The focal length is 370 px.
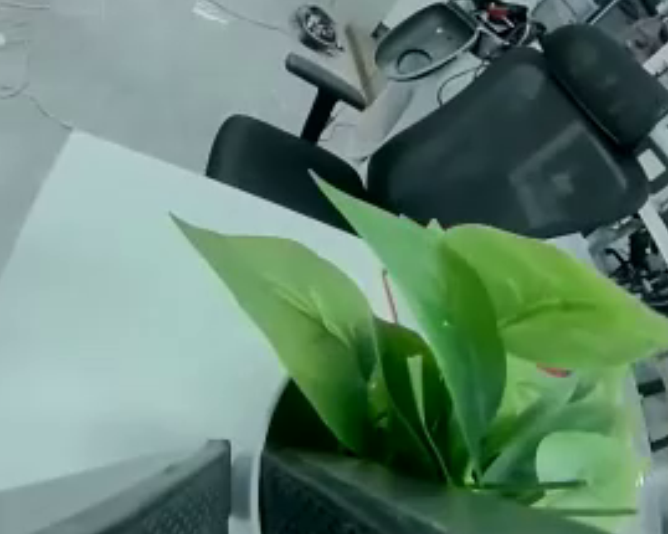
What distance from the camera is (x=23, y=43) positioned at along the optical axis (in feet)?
3.664

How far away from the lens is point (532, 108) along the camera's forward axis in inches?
30.87

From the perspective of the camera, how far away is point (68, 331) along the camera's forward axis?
0.613 feet

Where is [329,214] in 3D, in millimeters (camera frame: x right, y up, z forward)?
(-11, 131, 948)

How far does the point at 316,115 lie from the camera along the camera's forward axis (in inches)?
38.60

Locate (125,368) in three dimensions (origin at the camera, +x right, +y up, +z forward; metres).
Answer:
(-0.125, -0.064, 0.201)

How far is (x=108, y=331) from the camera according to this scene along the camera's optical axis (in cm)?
20.4

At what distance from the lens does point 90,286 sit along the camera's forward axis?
8.22 inches

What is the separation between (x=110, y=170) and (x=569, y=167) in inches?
30.78

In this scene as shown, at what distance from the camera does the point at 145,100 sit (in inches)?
54.89

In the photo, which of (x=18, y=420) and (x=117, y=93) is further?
(x=117, y=93)

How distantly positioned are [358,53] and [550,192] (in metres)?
3.268

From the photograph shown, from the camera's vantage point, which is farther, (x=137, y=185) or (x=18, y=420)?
(x=137, y=185)

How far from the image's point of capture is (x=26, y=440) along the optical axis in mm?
145

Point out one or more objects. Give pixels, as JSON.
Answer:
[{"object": "potted plant", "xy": [463, 346]}]

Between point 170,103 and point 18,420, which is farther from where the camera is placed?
point 170,103

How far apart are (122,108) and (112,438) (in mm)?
1529

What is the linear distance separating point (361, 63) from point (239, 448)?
3.649 m
